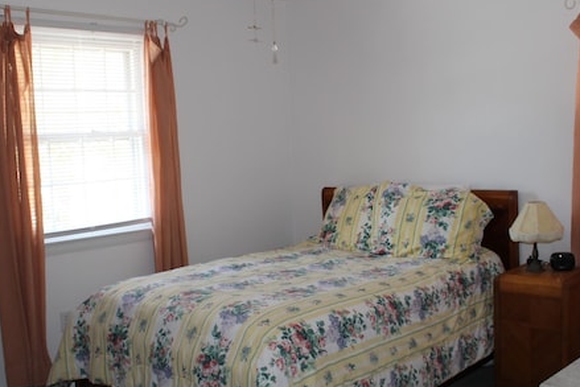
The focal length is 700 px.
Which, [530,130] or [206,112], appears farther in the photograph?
[206,112]

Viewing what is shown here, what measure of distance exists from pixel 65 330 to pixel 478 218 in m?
2.21

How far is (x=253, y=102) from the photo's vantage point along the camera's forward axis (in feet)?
15.9

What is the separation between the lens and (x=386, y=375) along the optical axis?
2909mm

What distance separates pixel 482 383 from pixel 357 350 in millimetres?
1247

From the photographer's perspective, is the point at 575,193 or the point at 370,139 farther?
the point at 370,139

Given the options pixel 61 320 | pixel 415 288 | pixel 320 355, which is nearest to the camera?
pixel 320 355

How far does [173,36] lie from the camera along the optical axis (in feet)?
14.2

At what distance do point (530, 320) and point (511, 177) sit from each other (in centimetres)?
92

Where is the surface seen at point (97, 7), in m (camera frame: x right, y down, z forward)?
(-1.08, -1.05, 3.96)

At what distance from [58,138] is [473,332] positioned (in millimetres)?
2450

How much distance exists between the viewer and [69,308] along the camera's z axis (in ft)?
12.7

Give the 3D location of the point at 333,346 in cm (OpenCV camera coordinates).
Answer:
(17, 60, 271)

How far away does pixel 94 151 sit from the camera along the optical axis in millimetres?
4006

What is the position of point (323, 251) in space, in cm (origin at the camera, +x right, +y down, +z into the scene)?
(19, 34, 405)

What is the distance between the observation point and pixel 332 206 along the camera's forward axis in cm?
435

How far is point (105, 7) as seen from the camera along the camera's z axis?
400cm

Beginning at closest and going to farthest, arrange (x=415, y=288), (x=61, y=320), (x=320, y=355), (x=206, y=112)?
(x=320, y=355) → (x=415, y=288) → (x=61, y=320) → (x=206, y=112)

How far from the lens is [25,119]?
3.56m

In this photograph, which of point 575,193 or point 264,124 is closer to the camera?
point 575,193

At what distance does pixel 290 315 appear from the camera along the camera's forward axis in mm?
2703

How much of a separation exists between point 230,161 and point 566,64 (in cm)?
218

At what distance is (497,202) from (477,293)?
607mm
